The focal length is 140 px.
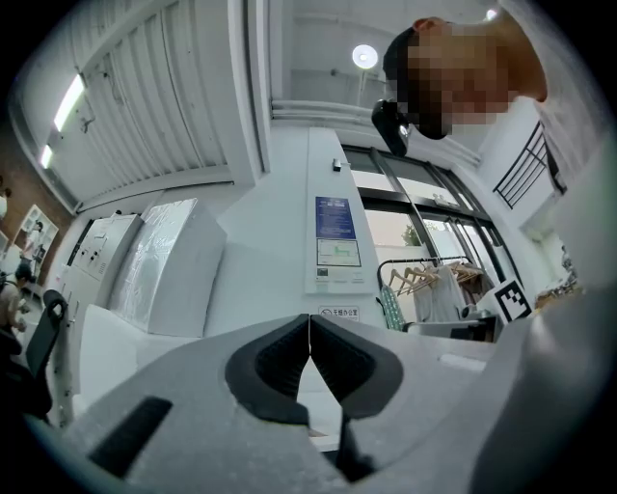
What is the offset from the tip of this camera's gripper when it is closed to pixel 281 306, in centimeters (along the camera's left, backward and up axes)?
(16.8, -68.9, -31.0)

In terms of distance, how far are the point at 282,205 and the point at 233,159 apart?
61.7cm

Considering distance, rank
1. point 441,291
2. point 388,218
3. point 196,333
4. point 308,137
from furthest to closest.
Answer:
point 308,137, point 388,218, point 441,291, point 196,333

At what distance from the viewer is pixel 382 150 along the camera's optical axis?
2924 millimetres

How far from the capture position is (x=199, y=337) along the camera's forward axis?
1.882 feet

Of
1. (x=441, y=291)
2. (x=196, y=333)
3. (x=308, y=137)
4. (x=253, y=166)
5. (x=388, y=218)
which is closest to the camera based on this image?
(x=196, y=333)

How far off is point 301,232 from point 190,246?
72.6cm

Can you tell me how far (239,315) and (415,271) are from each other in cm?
113.8

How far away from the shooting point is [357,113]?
2413mm

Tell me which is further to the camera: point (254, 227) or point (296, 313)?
point (254, 227)

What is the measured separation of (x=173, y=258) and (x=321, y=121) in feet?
11.597

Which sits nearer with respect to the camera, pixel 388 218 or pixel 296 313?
pixel 296 313

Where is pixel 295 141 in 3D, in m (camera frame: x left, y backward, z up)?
(0.210, -2.051, 1.653)

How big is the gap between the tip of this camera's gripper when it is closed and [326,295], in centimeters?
79.2

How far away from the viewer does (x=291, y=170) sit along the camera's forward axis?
1543 millimetres

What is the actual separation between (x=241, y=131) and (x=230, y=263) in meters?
1.013

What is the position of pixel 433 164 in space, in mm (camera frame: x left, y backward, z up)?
(-3400, -2937, 2169)

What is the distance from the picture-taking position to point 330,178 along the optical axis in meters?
1.448

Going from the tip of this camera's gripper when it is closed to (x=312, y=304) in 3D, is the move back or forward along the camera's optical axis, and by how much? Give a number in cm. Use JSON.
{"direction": "forward", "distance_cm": 71.0}

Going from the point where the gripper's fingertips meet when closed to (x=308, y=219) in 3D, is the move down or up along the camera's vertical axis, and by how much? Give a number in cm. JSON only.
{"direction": "up", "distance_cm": 24.5}

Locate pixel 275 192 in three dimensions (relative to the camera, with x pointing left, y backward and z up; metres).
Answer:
(0.317, -1.323, 0.491)

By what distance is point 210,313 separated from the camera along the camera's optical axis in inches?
28.68

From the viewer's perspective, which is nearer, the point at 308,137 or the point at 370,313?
the point at 370,313

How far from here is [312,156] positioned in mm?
1735

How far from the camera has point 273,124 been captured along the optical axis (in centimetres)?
256.8

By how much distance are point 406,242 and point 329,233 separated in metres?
1.107

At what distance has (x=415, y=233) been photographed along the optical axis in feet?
5.302
